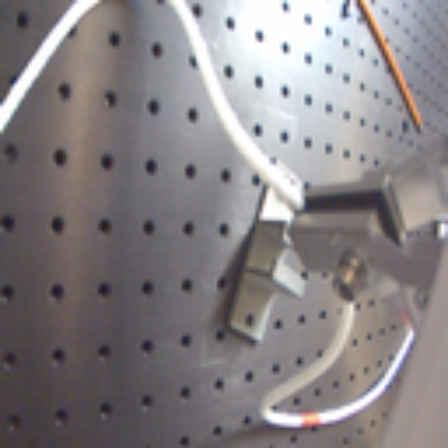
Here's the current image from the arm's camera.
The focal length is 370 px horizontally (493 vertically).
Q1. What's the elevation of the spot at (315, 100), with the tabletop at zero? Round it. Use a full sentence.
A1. Measured up from the tabletop, the spot at (315, 100) is at 0 cm.

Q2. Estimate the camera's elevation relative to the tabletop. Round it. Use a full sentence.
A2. The camera is 18 cm above the tabletop.

